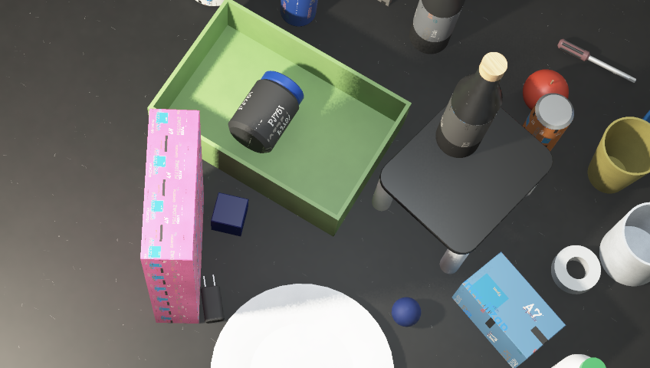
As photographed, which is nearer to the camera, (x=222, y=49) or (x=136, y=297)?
(x=136, y=297)

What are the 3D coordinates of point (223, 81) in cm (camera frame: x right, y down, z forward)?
(-14.5, -14.7, 171.4)

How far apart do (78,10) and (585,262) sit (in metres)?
0.807

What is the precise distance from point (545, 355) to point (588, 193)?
246mm

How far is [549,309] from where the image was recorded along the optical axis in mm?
1563

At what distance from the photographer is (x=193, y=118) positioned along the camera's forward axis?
53.36 inches

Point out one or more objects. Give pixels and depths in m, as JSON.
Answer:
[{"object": "screwdriver", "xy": [586, 56], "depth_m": 1.760}, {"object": "cup", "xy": [624, 152], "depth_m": 1.701}]

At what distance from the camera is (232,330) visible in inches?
62.34

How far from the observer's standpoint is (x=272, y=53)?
5.690ft

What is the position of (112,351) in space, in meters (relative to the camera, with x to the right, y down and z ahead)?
(-0.280, 0.221, 1.577)

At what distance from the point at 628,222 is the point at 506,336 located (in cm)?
26.7

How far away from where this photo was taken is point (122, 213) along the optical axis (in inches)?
64.57

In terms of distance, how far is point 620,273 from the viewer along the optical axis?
1.635 m

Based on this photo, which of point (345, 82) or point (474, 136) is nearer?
point (474, 136)

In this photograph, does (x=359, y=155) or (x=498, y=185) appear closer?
(x=498, y=185)

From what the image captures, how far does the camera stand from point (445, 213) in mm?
1561

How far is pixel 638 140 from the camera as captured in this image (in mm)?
1660

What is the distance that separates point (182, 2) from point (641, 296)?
77.9 cm
